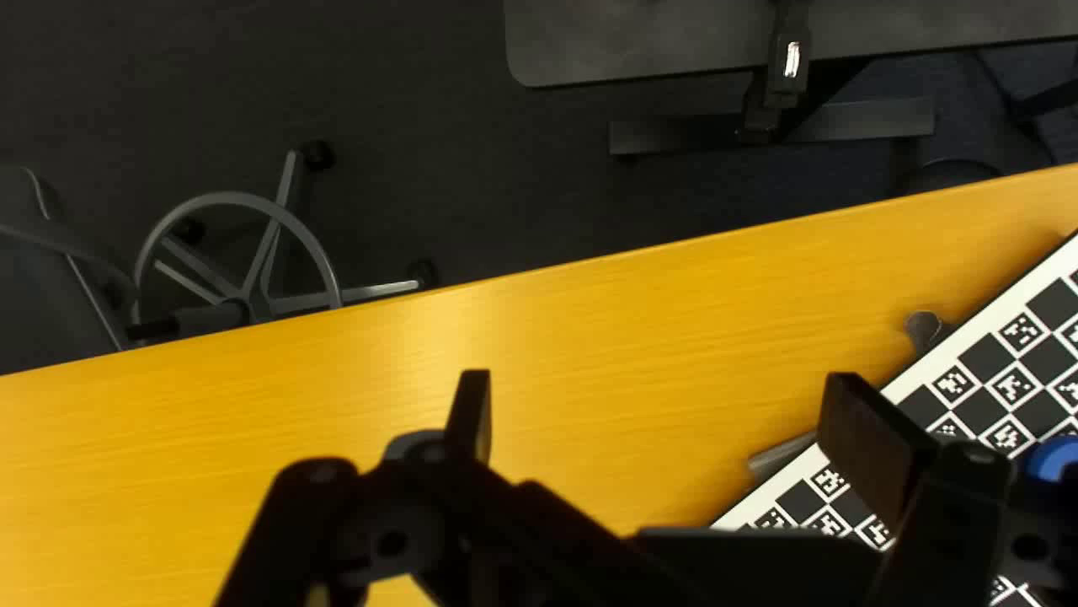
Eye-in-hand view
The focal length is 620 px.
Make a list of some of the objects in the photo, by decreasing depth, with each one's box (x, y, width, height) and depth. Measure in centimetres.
- gray metal bar: [259, 150, 44, 148], 139.4 cm
- gray metal bar: [270, 280, 150, 35], 138.0 cm
- gray metal bar: [161, 236, 79, 62], 137.6 cm
- gray metal bar: [242, 219, 38, 77], 135.5 cm
- gray metal bar: [782, 96, 153, 46], 114.0 cm
- black and white checkerboard: [713, 238, 365, 369], 31.7 cm

